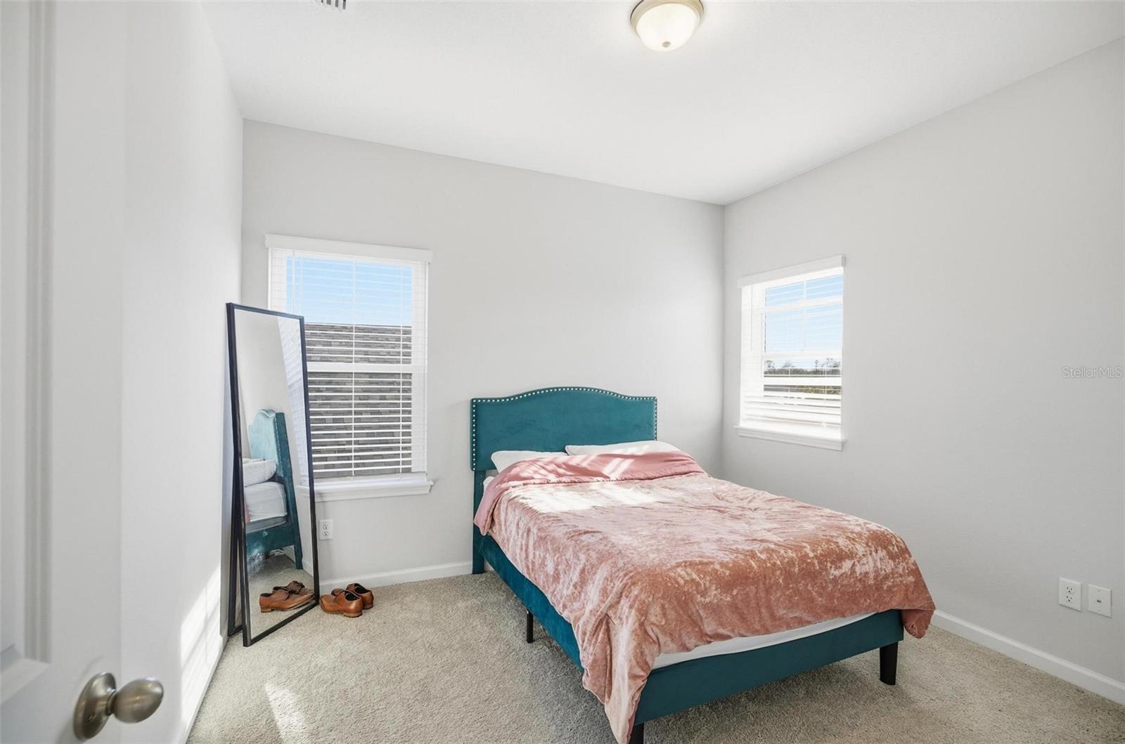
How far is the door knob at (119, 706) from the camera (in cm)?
61.5
